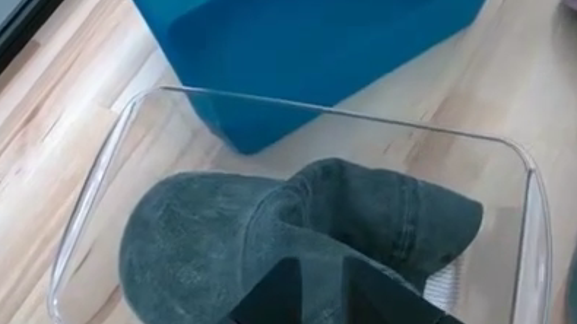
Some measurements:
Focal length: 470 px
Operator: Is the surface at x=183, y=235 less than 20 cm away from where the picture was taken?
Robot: Nope
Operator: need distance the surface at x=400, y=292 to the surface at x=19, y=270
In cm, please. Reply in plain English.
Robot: approx 38.0 cm
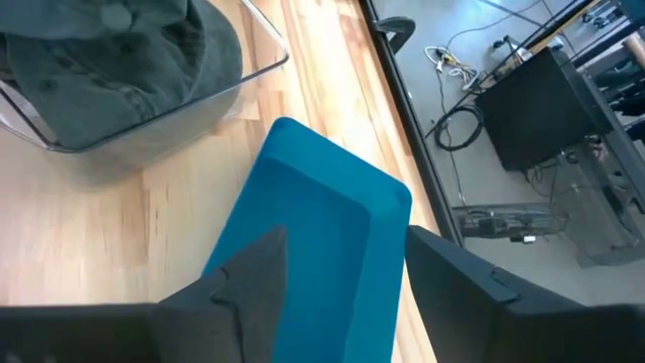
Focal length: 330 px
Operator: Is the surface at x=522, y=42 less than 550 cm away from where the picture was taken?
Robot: Yep
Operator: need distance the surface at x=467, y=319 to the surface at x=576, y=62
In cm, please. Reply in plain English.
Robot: approx 293.3 cm
